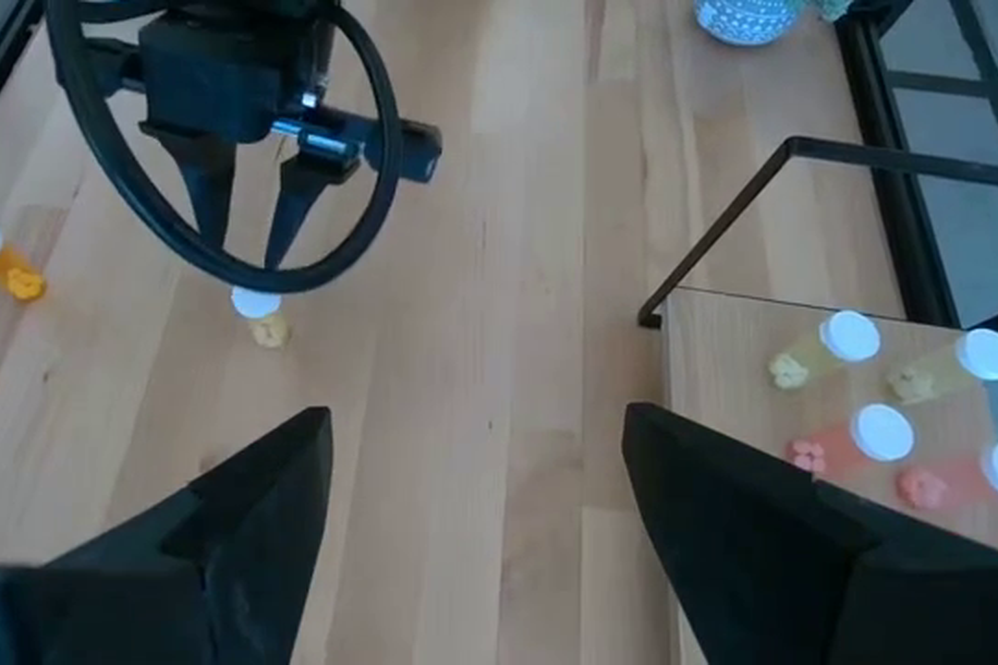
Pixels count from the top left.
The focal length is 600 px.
Query: What is the depth gap between the gripper fingertips and the pale yellow bottle at (843, 342), along the approach direction only?
Result: about 18.8 centimeters
Query: Quick one: lateral offset from the jaws to the pale yellow bottle at (843, 342)?
Result: right 20.5 centimeters
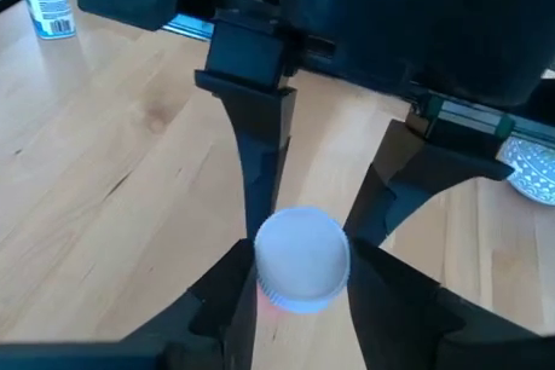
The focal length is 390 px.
Query: What is the depth gap between the gripper fingertips and the white bottle at (58, 25), along the approach direction only?
Result: about 34.5 centimeters
Query: Quick one: lateral offset from the jaws to the white bottle at (58, 25)?
Result: left 23.0 centimeters
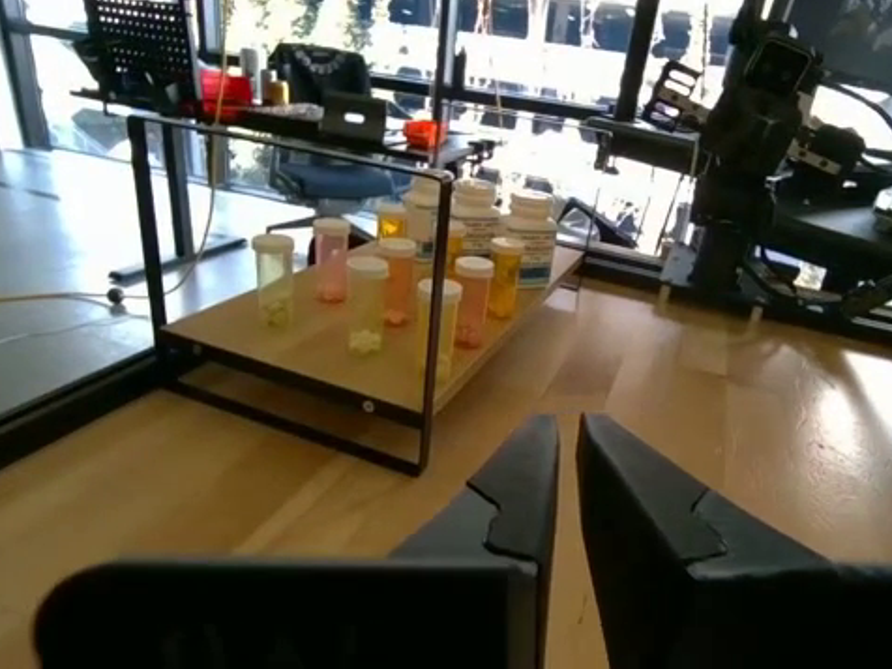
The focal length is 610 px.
Query: What is the depth gap between the gripper fingertips and the pink bottle at (330, 229), along the approach direction only?
Result: about 36.2 centimeters
Query: Quick one: lateral offset from the jaws to the white cap at (473, 267)?
Result: left 3.8 centimeters
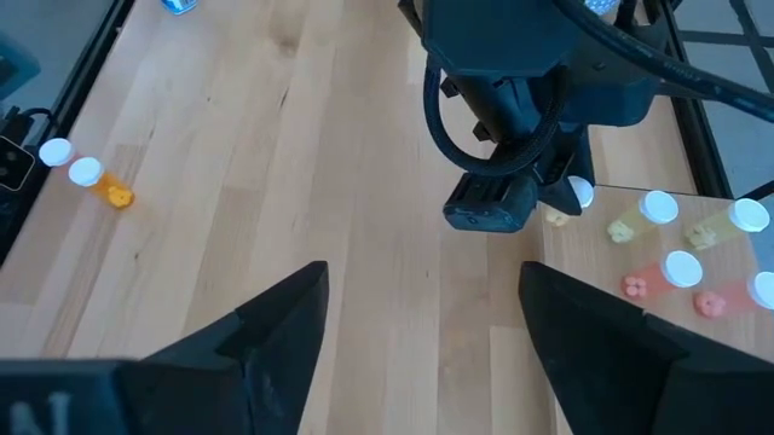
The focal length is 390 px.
Query: What is the depth gap between the gripper fingertips and the pale yellow bottle at (743, 219), along the approach direction only?
Result: about 19.1 centimeters
Query: Quick one: lateral offset from the jaws to the pale yellow bottle at (743, 219)?
Result: right 27.2 centimeters
